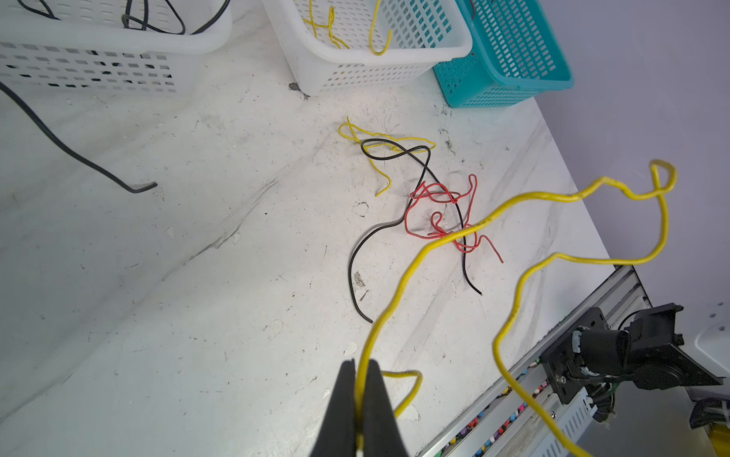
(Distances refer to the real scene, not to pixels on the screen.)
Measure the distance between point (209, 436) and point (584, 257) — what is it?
26.34 inches

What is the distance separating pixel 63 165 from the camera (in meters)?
0.223

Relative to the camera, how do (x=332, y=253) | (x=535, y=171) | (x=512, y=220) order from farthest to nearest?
(x=535, y=171)
(x=512, y=220)
(x=332, y=253)

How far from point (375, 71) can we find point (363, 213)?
167mm

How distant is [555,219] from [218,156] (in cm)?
59.7

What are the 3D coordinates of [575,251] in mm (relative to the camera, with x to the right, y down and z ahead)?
(420, 42, 538)

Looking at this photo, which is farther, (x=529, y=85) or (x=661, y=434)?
(x=661, y=434)

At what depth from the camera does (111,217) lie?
0.229 metres

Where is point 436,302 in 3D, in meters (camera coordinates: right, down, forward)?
(0.094, 0.092, 0.356)

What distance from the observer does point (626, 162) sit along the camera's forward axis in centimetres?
59.0

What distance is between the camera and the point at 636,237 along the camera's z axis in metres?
0.608

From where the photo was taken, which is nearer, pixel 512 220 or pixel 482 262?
pixel 482 262

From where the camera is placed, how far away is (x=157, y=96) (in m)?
0.270

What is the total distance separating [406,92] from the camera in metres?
0.440

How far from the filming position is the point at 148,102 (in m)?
0.265

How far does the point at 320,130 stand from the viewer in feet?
1.137

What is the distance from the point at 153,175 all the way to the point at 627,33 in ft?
2.786

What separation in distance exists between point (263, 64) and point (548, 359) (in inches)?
22.22

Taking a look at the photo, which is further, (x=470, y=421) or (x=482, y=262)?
(x=482, y=262)

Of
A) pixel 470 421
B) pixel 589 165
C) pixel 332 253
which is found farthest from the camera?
pixel 589 165

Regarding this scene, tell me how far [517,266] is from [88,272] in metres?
0.533

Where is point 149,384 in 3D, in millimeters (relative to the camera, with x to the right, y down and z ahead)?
(-174, 117, 213)

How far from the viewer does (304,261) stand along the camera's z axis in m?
0.293
